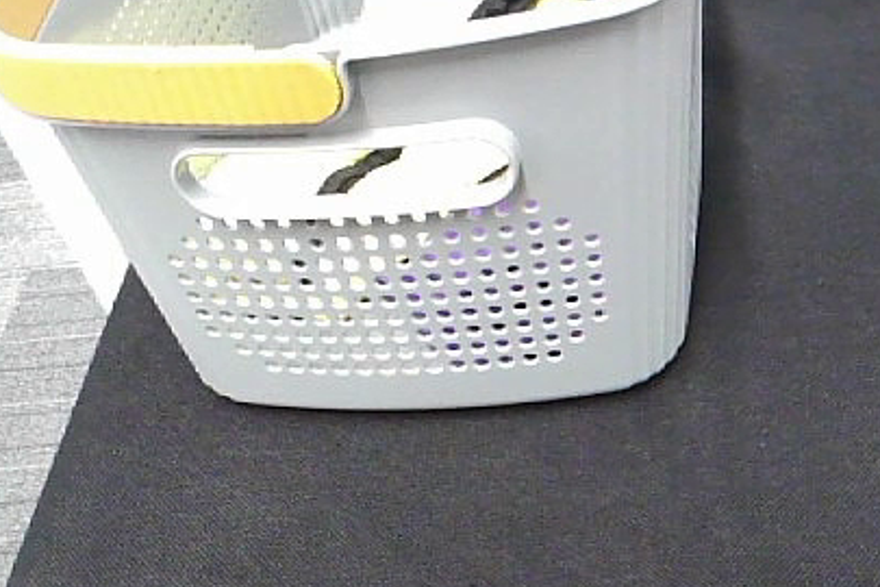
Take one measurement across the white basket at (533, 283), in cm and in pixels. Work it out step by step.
Real size: about 21.4 cm
Edge pixels: (83, 172), (698, 172)
Size in pixels = 698 - 83 = 615 px
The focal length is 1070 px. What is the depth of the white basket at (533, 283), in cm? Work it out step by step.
Depth = focal length * real size / size in pixels = 1070 * 21.4 / 615 = 37.2 cm
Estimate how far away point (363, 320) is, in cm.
41.4
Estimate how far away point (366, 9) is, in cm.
58.6
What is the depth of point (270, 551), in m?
0.428
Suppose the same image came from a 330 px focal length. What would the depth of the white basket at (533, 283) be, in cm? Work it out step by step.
Depth = focal length * real size / size in pixels = 330 * 21.4 / 615 = 11.5 cm
